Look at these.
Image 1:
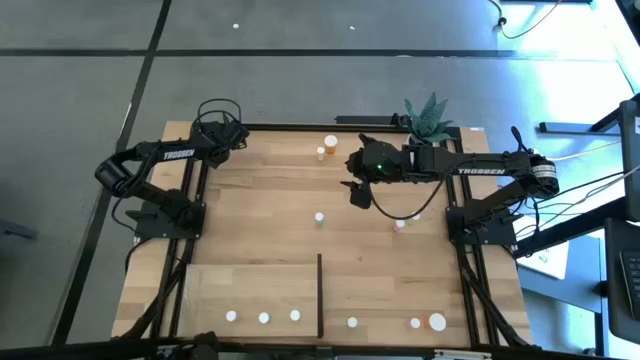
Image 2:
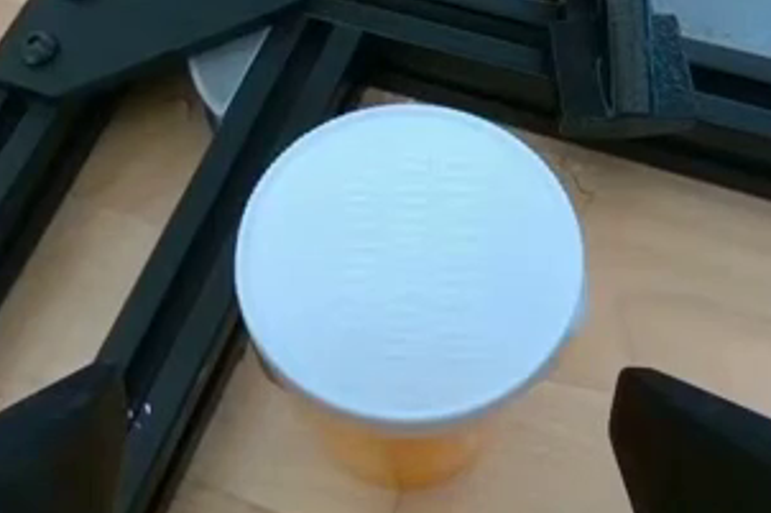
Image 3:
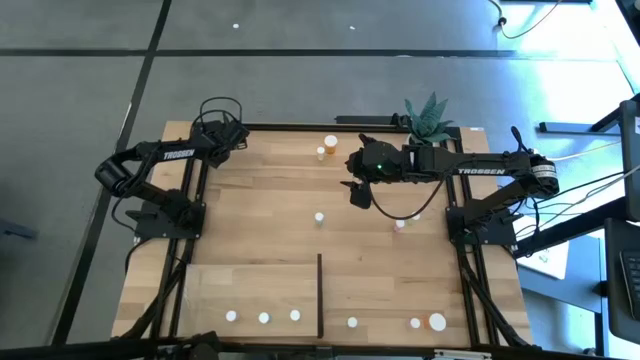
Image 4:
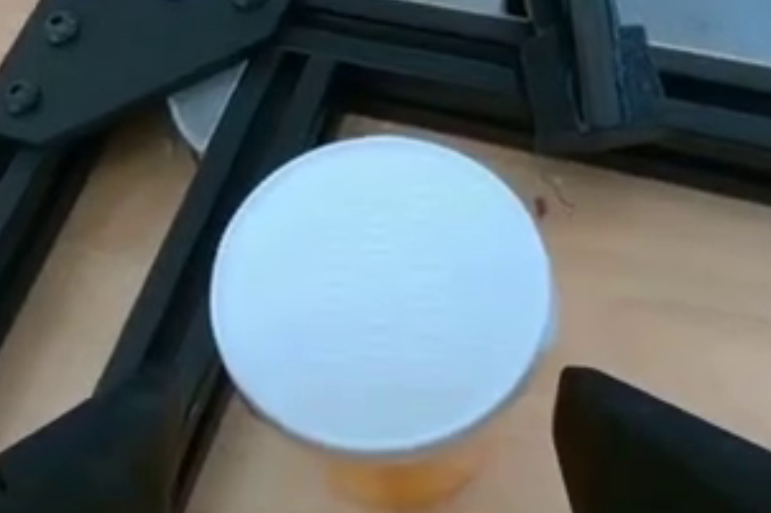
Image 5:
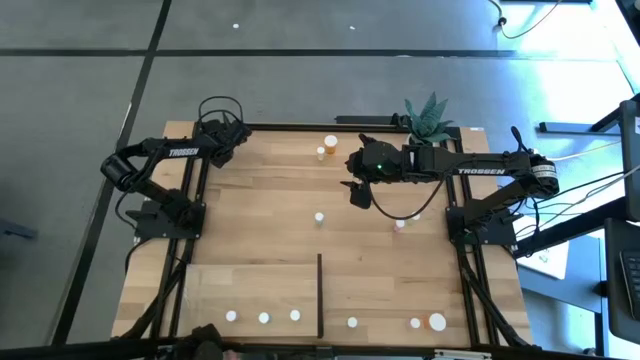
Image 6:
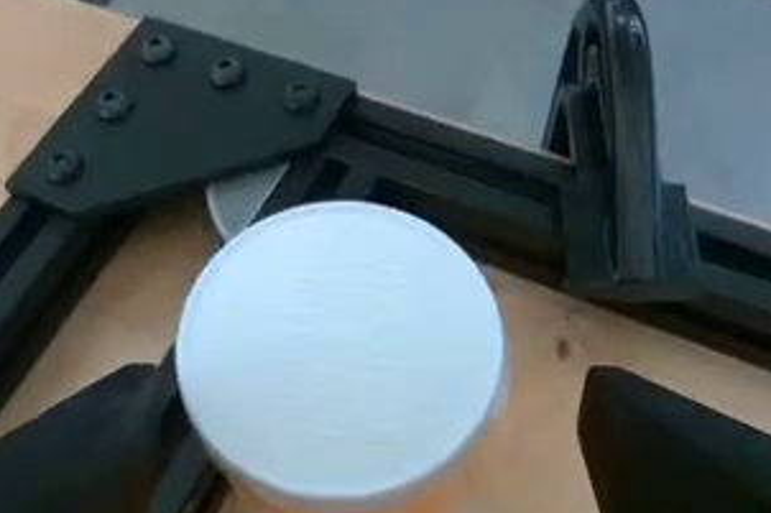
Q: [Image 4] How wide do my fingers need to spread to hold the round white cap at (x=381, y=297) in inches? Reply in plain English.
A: To grasp the round white cap at (x=381, y=297), the gripper must open about 1.8 inches.
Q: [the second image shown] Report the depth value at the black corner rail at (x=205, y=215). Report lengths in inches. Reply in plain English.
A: The camera's distance to the black corner rail at (x=205, y=215) comes out to 6.6 inches.
